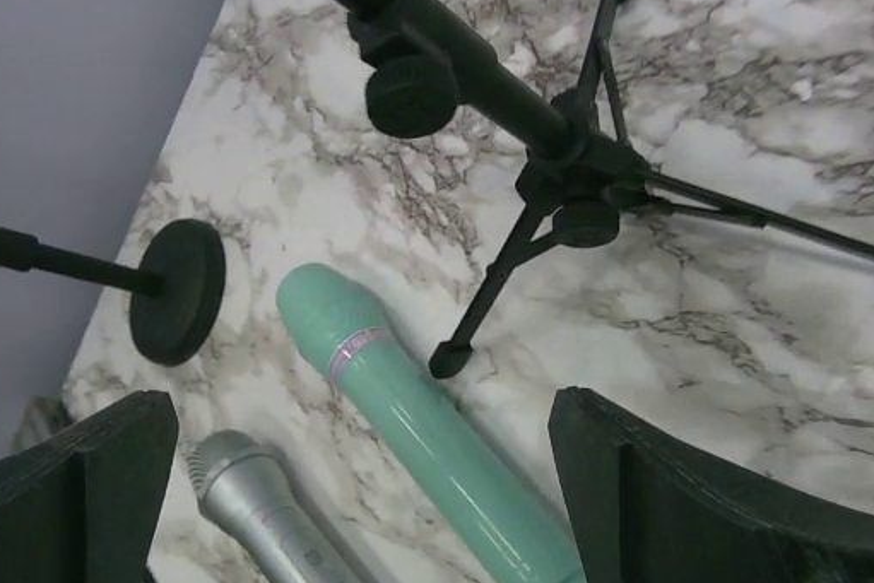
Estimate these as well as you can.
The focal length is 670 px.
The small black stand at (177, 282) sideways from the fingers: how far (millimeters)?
142 left

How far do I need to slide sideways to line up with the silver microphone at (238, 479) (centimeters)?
7.1 left

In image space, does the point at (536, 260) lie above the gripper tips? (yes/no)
yes

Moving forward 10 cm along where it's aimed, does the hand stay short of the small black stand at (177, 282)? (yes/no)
yes

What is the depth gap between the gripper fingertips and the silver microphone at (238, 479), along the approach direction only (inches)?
3.1

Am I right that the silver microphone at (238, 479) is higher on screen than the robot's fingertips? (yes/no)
no

